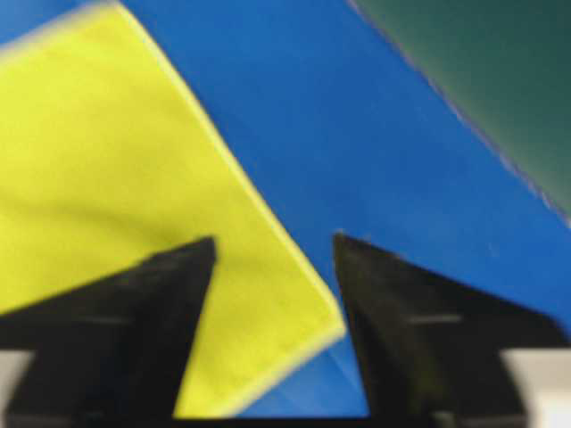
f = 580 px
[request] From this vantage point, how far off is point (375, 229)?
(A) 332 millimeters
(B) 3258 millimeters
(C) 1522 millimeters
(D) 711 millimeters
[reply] A
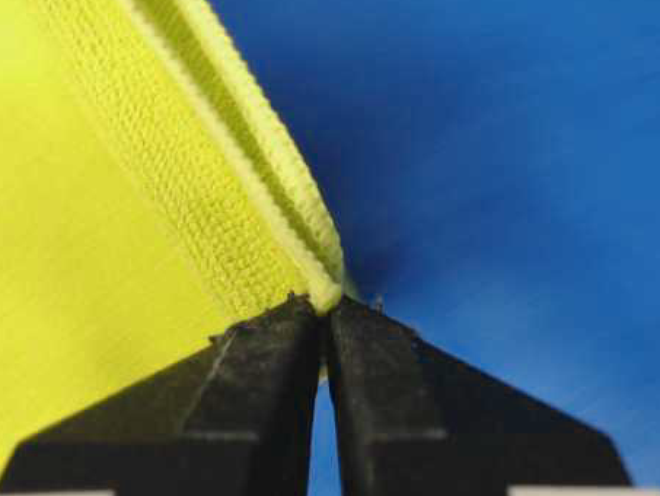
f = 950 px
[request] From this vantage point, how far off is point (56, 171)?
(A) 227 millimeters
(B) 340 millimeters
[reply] A
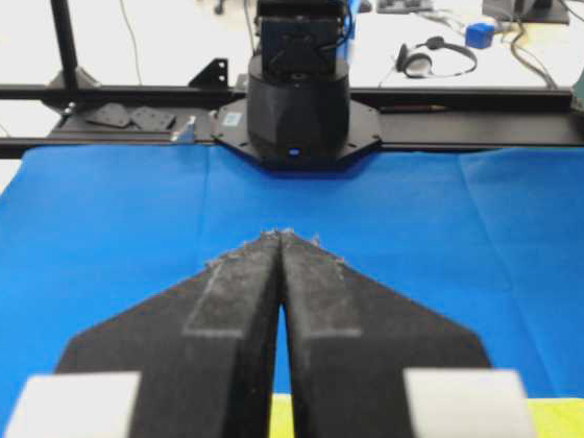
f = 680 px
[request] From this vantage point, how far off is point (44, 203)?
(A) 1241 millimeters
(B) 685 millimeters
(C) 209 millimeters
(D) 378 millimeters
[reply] B
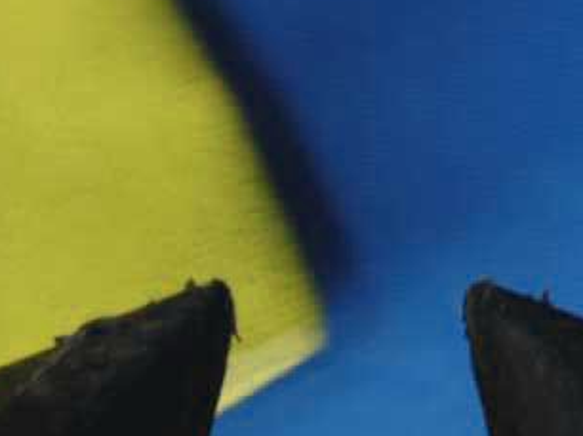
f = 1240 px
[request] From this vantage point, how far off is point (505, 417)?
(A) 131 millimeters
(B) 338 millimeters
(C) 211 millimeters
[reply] A
